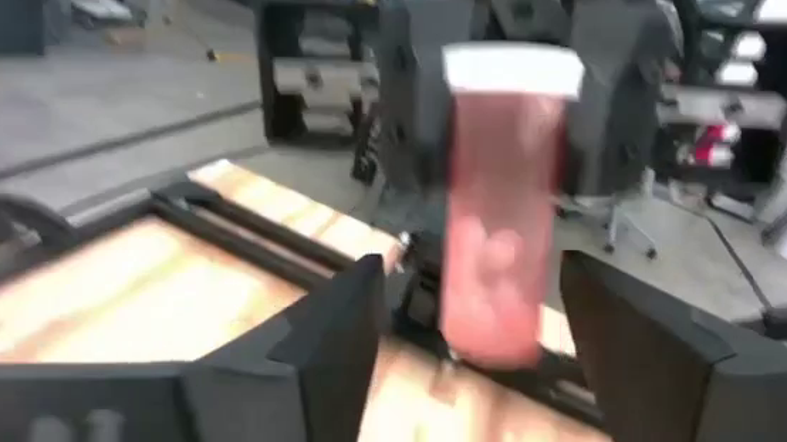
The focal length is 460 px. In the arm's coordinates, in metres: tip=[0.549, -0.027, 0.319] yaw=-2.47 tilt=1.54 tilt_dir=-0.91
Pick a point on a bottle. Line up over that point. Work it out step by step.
Bottle: pixel (502, 216)
Spot straight below the gripper: (470, 272)
Offset right in the picture ~ -0.001 m
Offset up in the picture ~ -0.008 m, ignoring height (the point only appears above the landing spot because of the viewpoint)
Picture right, in the arm's axes = (cos(yaw), sin(yaw)) = (cos(-2.47), sin(-2.47)) = (-0.783, -0.622)
Picture up, in the arm's axes = (-sin(yaw), cos(yaw)) = (0.622, -0.783)
Move = offset right * picture right + offset up * picture up = -0.001 * (-0.783, -0.622) + (-0.008) * (0.622, -0.783) = (-0.004, 0.007) m
New position = tip + move = (0.549, -0.027) + (-0.004, 0.007) = (0.545, -0.020) m
Length of the move = sqrt((-0.004)**2 + 0.007**2) = 0.008 m
Already lined up (within 0.02 m)? 0.008 < 0.02, so yes
